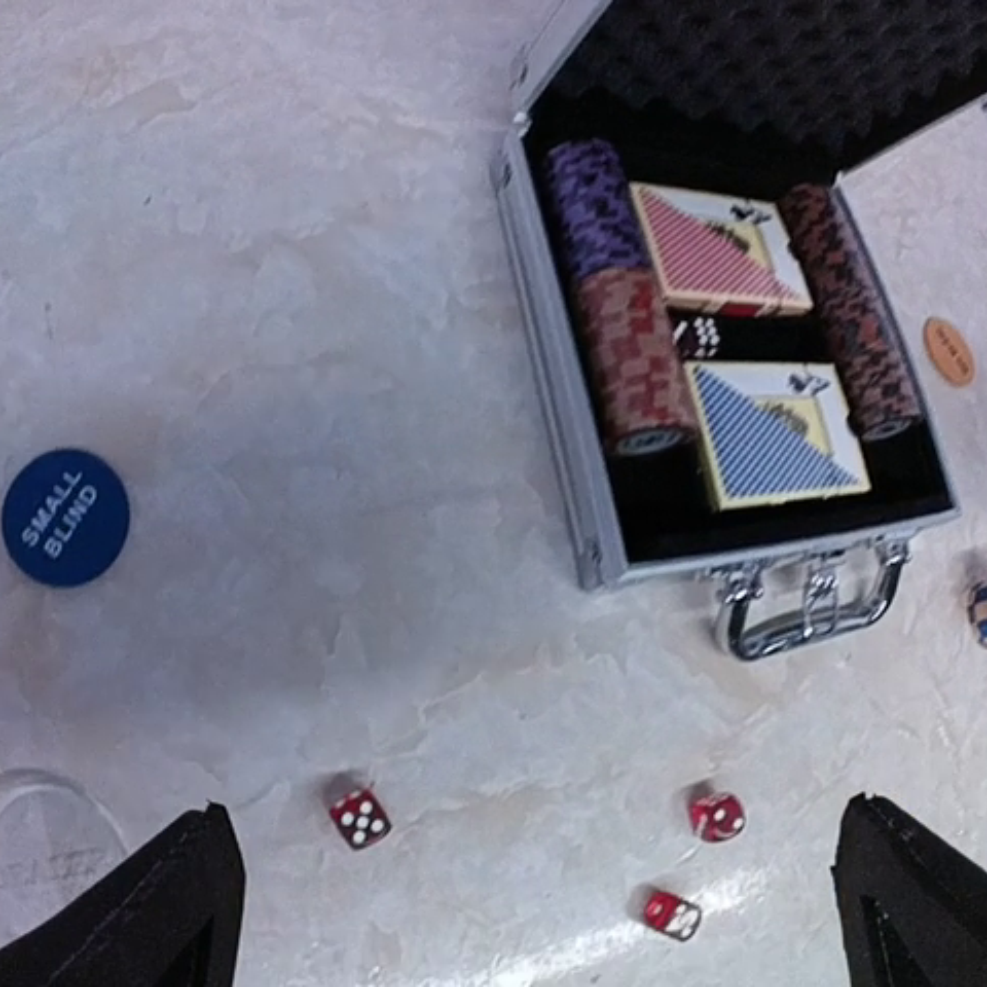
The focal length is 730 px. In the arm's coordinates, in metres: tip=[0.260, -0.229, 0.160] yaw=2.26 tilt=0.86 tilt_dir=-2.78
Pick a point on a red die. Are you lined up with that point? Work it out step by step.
Red die: pixel (356, 813)
Spot straight below the gripper: (376, 792)
Offset right in the image ≈ -0.008 m
Offset up in the image ≈ -0.006 m
Image right, in the arm's axes = (cos(yaw), sin(yaw)) = (cos(2.26), sin(2.26)) = (-0.636, 0.772)
Image up, in the arm's axes = (-sin(yaw), cos(yaw)) = (-0.772, -0.636)
Move = offset right * image right + offset up * image up = -0.008 * (-0.636, 0.772) + (-0.006) * (-0.772, -0.636) = (0.010, -0.002) m
Target = tip + move = (0.260, -0.229) + (0.010, -0.002) = (0.270, -0.231) m
Distance to move = sqrt(0.010^2 + (-0.002)^2) = 0.010 m
Lined up (within 0.02 m)? 0.010 < 0.02, so yes
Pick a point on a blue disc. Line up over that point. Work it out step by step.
Blue disc: pixel (64, 504)
Spot straight below the gripper: (376, 792)
Offset right in the image ≈ -0.116 m
Offset up in the image ≈ 0.089 m
Image right, in the arm's axes = (cos(yaw), sin(yaw)) = (cos(2.26), sin(2.26)) = (-0.636, 0.772)
Image up, in the arm's axes = (-sin(yaw), cos(yaw)) = (-0.772, -0.636)
Move = offset right * image right + offset up * image up = -0.116 * (-0.636, 0.772) + 0.089 * (-0.772, -0.636) = (0.005, -0.146) m
Target = tip + move = (0.260, -0.229) + (0.005, -0.146) = (0.265, -0.375) m
Distance to move = sqrt(0.005^2 + (-0.146)^2) = 0.146 m
Lined up before the move (within 0.02 m)? 0.146 >= 0.02, so no
